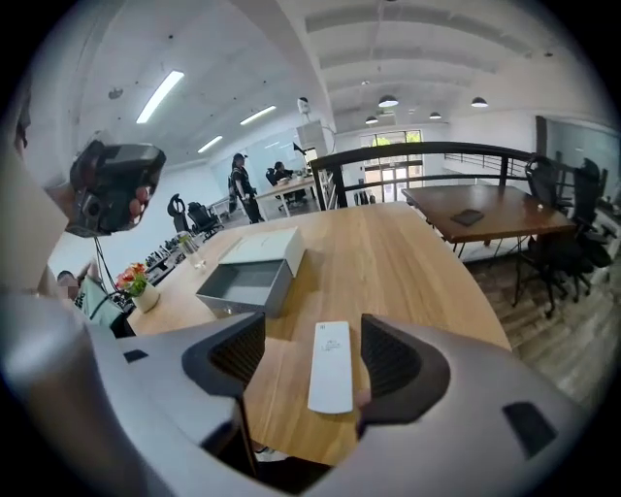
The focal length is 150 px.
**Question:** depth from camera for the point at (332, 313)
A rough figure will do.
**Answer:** 26 centimeters.

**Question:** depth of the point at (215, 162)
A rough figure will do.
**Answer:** 485 centimeters.

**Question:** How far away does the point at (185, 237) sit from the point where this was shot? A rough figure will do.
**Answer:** 52 centimeters.

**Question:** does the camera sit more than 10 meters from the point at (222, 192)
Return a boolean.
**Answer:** False

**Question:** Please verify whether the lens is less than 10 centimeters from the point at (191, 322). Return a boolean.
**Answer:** False

